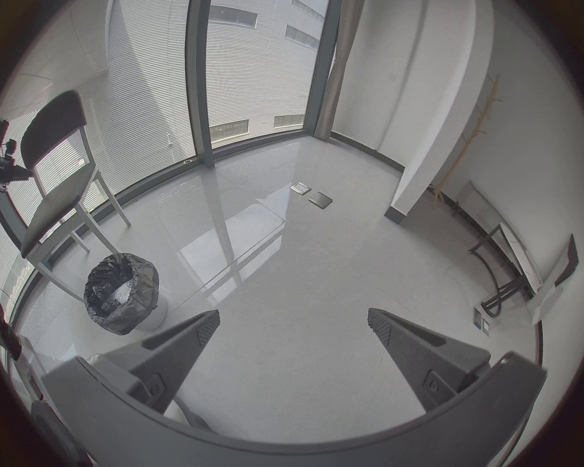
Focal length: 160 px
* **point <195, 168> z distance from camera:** 42.3 inches
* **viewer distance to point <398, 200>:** 36.5 inches
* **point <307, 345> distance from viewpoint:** 19.3 inches
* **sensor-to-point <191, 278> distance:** 22.7 inches
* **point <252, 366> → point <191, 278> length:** 16.4 inches
